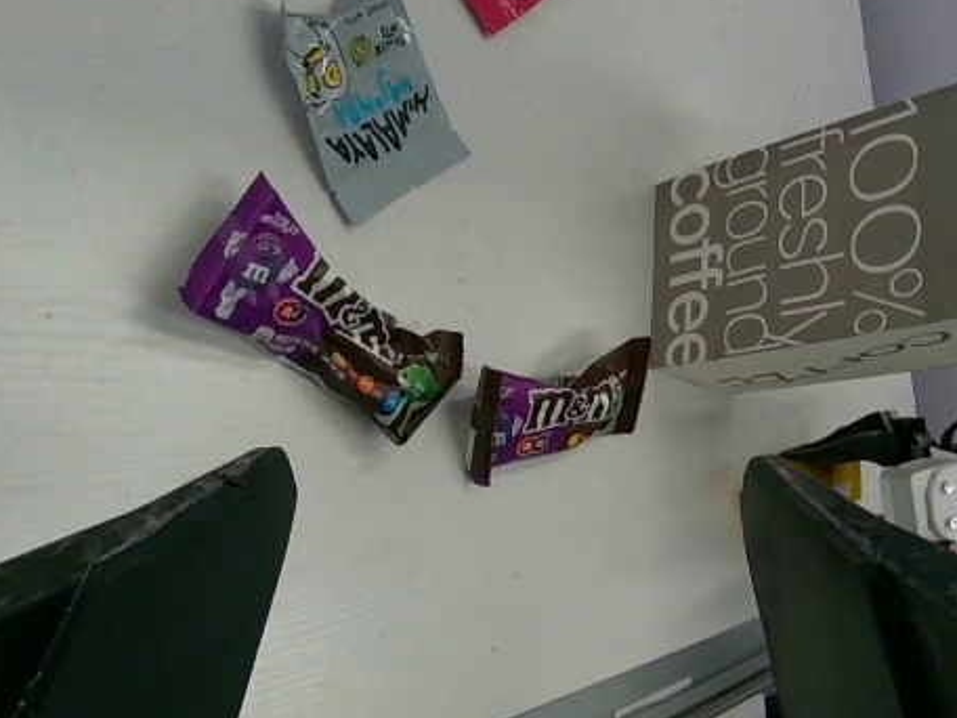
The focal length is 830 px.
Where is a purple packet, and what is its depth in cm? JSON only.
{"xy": [257, 280], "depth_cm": 31.8}
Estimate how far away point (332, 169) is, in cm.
37.5
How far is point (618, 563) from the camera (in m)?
0.482
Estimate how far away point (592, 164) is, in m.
0.509
